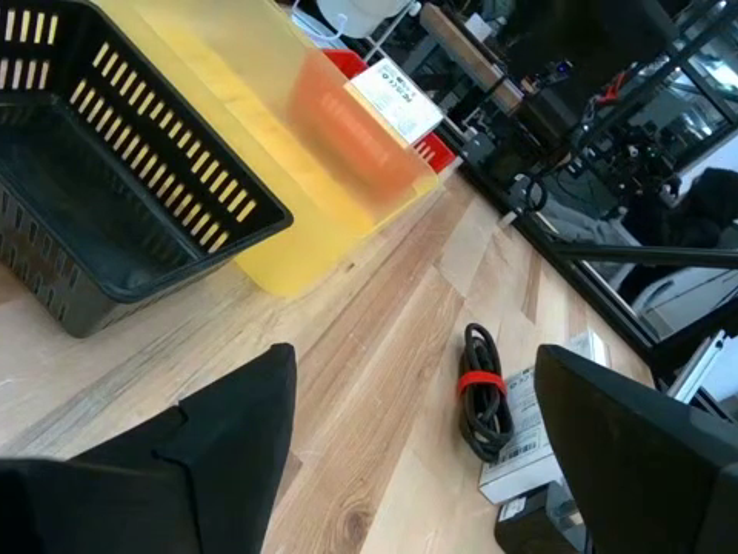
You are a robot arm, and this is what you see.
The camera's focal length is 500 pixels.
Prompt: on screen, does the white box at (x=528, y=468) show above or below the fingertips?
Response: below

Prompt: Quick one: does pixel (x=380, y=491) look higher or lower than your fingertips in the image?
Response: lower

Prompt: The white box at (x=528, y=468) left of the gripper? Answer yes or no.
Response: no

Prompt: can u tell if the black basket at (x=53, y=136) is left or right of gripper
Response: left

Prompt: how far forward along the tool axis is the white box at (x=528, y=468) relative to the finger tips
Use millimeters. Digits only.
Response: 139

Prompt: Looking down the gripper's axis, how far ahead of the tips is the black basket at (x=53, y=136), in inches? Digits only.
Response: 6.7

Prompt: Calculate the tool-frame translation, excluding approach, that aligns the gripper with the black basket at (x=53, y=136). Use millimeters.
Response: left: 180; up: 39

